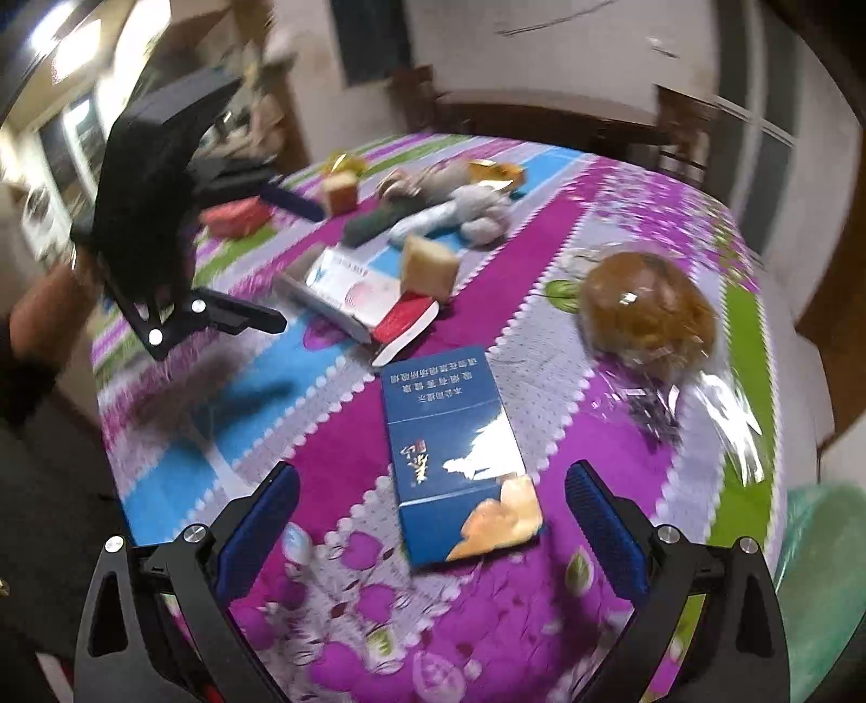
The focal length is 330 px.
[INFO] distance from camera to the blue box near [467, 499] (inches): 5.3
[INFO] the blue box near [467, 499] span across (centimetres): 5.8
